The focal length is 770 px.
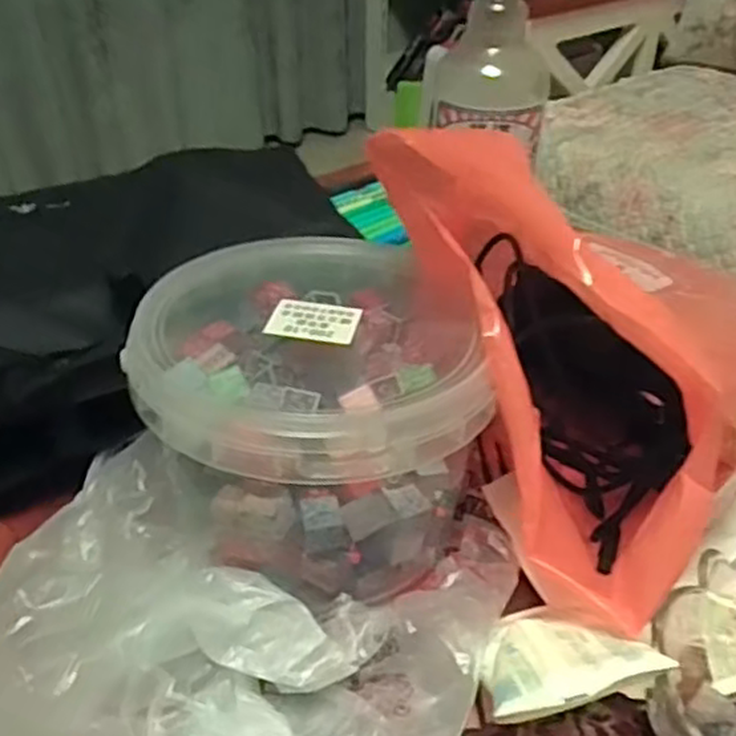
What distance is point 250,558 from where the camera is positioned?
1.440 ft

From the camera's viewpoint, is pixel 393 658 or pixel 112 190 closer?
pixel 393 658

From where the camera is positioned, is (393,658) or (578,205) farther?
(578,205)

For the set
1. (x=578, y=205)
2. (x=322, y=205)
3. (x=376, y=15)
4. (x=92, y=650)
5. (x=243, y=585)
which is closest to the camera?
(x=92, y=650)

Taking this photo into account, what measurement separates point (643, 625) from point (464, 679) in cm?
9.7

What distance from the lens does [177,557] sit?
477 millimetres

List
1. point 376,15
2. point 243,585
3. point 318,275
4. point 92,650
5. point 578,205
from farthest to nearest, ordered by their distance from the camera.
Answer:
point 376,15 > point 578,205 > point 318,275 > point 243,585 > point 92,650

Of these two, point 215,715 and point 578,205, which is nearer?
point 215,715

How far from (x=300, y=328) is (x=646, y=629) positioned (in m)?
0.234

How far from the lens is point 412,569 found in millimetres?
471

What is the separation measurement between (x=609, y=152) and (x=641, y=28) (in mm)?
550

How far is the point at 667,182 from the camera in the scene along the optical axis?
1174 millimetres

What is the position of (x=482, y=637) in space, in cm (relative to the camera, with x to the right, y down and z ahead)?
(6.1, 14.4, 41.3)

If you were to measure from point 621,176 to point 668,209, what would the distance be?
0.382ft

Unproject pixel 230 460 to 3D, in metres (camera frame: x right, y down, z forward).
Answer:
(-0.067, 0.045, 0.375)

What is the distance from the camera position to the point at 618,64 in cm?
158.6

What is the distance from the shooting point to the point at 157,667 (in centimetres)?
39.7

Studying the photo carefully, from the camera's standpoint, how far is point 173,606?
40.4cm

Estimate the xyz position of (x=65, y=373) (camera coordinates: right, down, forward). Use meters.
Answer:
(-0.197, 0.004, 0.506)

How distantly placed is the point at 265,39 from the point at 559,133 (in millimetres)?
1304

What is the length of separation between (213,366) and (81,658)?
0.179m

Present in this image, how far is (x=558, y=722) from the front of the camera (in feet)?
1.194

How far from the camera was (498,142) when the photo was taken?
397mm
